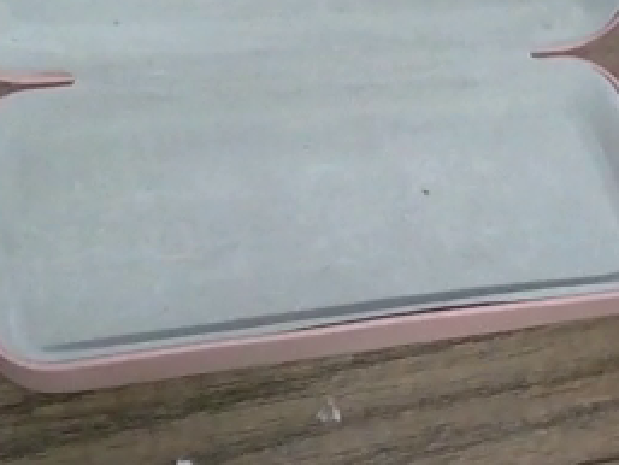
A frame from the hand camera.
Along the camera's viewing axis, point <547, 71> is 24.7cm out.
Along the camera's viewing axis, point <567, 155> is 24.8cm out.
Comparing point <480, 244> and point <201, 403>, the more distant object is point <480, 244>.
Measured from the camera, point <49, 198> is 21.3cm away.
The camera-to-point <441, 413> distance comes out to 21.3cm.
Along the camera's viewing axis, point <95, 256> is 21.1cm out.
